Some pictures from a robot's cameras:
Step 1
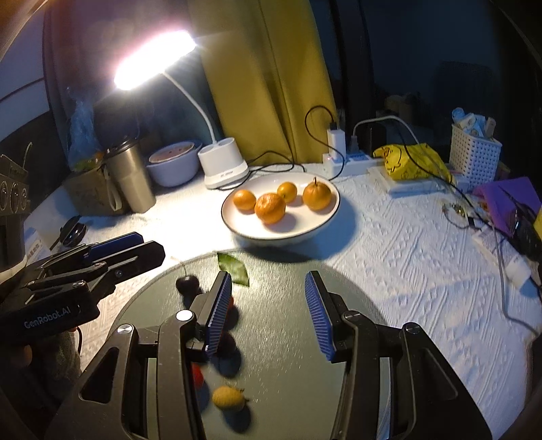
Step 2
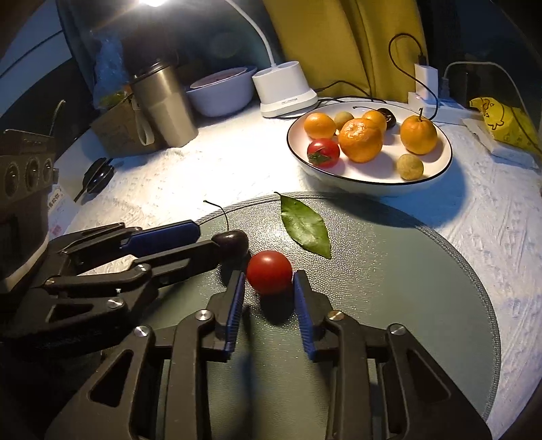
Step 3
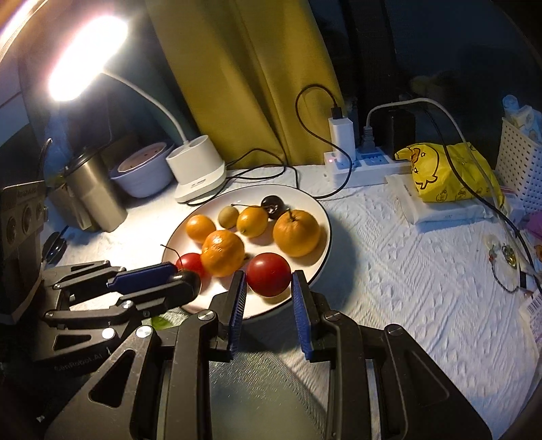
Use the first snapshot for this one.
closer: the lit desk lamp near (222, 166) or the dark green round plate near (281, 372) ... the dark green round plate
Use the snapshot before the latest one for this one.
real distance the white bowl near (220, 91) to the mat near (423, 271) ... 38.0 cm
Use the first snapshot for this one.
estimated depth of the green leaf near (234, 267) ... 24.7 cm
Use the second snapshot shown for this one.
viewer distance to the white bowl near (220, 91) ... 31.1 cm
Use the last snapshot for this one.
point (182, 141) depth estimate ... 35.4 cm
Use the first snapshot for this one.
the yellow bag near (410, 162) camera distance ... 28.0 cm
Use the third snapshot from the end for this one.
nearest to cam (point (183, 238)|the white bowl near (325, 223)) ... the white bowl near (325, 223)
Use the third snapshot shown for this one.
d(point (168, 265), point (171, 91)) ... 33.3 cm
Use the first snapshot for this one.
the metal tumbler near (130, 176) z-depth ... 34.9 cm
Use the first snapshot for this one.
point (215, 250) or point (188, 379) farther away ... point (215, 250)
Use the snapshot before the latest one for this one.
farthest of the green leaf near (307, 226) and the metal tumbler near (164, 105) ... the metal tumbler
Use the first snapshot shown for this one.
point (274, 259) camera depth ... 25.1 cm
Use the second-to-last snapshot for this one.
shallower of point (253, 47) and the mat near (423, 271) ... the mat near (423, 271)
